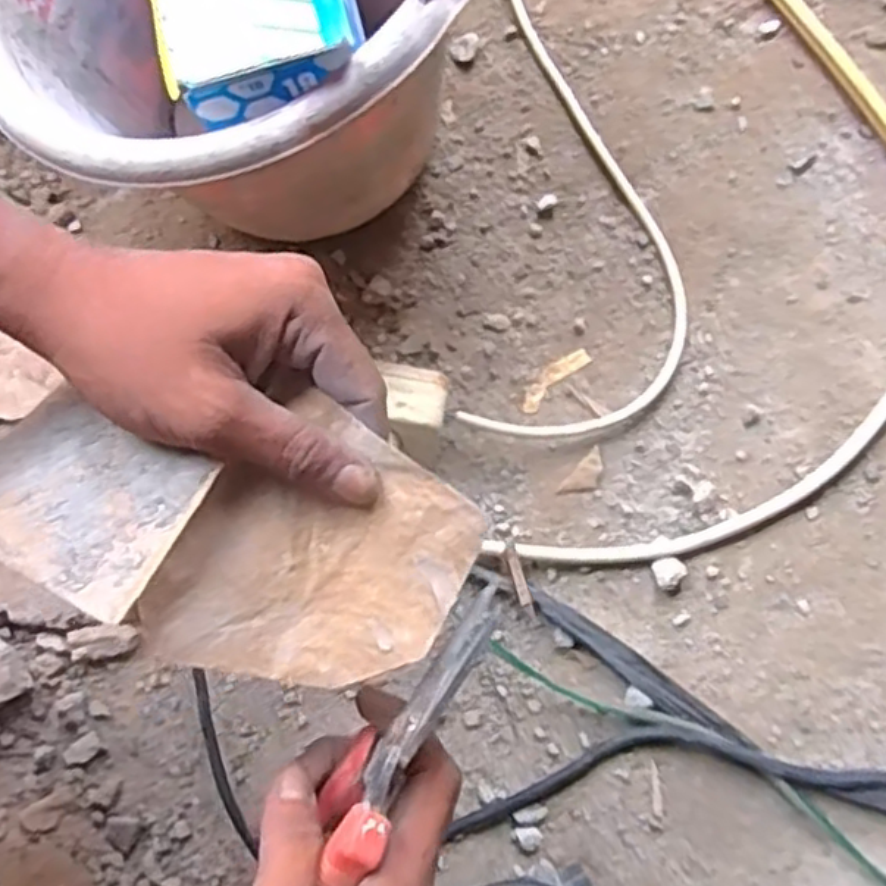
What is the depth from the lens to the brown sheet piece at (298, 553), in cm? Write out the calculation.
Edges: (339, 408), (165, 662)
True size parallel to the image plane ≈ 10.4 cm
Size in pixels = √((339 - 165)² + (662 - 408)²) = 308 px
Focal length ≈ 880 px
Distance from the camera = focal length × true size / size in pixels = 880 × 10.4 / 308 = 29.7 cm
